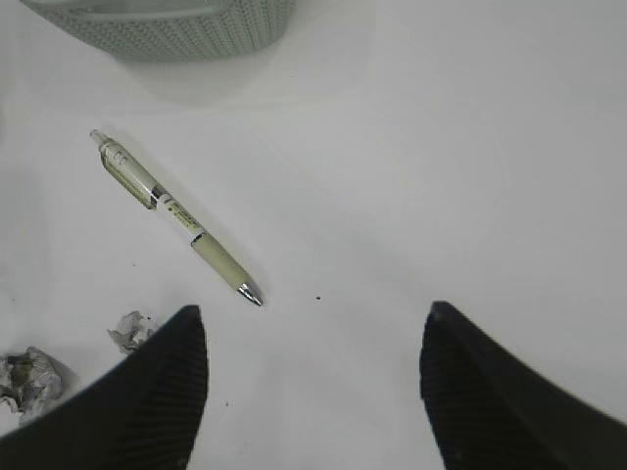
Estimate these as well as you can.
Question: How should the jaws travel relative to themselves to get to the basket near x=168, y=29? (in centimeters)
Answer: left by 6.8 centimetres, up by 5.8 centimetres, forward by 16.1 centimetres

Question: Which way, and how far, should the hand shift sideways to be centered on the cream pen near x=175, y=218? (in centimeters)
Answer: left by 7.7 centimetres

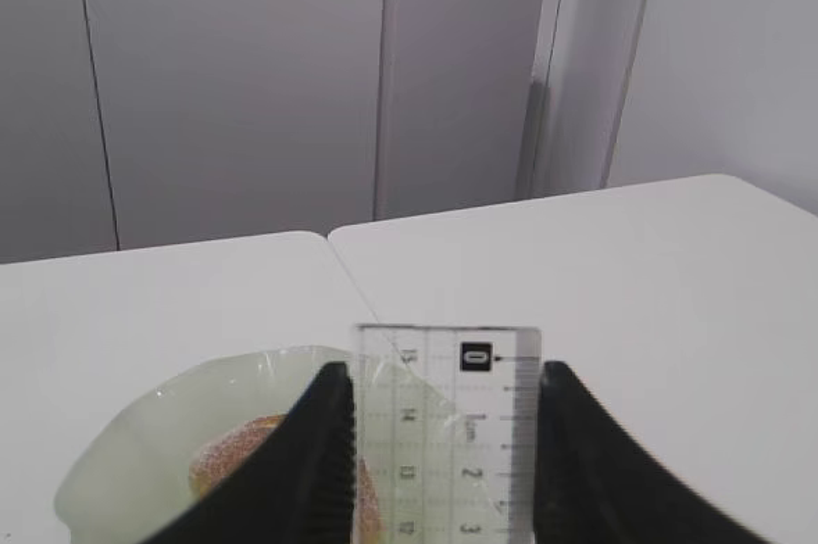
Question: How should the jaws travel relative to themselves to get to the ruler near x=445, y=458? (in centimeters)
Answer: right by 0.0 centimetres, down by 0.6 centimetres, back by 1.2 centimetres

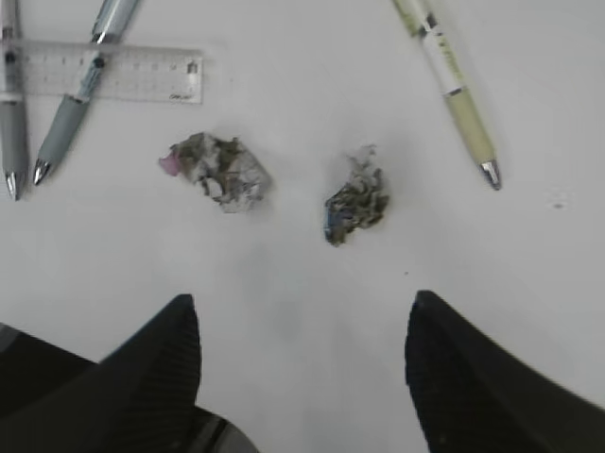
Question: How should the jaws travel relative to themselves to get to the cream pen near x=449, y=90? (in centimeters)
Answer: right by 7.7 centimetres, up by 3.1 centimetres, forward by 13.5 centimetres

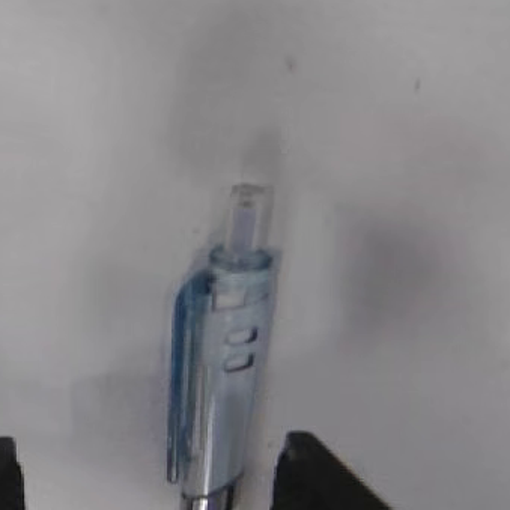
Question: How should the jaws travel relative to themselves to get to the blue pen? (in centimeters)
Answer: right by 1.2 centimetres, down by 1.1 centimetres, forward by 1.2 centimetres

